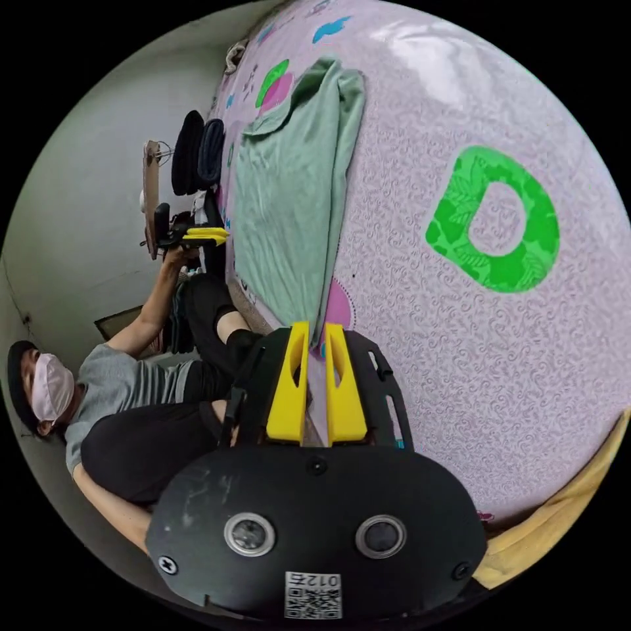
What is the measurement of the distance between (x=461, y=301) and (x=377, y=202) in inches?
6.46

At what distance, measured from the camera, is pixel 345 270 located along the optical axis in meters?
0.295

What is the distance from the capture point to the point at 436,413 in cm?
21.5

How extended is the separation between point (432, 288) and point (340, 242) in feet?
0.537

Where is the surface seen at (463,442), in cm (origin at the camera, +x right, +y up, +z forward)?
(20.9, -17.1, 18.3)

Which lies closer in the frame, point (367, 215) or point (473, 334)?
point (473, 334)

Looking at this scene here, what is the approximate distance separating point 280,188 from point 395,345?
37.9cm

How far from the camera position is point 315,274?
1.086 ft

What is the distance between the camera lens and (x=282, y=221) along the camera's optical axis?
0.361 m

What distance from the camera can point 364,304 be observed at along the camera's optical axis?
0.282 meters

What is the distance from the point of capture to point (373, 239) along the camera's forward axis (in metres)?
0.238

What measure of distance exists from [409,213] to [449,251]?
67 mm

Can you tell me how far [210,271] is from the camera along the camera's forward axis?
102.4 centimetres

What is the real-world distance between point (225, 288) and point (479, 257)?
0.939 metres

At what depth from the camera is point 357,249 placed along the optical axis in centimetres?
26.4

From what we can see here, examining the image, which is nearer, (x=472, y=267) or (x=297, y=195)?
(x=472, y=267)

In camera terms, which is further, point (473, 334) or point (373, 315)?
point (373, 315)

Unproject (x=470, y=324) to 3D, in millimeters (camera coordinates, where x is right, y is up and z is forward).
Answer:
(169, -2, 164)

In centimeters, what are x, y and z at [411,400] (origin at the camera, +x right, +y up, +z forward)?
(14.3, -11.8, 24.8)

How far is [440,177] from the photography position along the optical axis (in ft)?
0.458

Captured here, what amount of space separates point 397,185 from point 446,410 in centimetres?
30.1

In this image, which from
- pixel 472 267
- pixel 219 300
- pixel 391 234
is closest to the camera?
pixel 472 267

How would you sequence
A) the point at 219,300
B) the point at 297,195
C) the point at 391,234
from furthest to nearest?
the point at 219,300, the point at 297,195, the point at 391,234
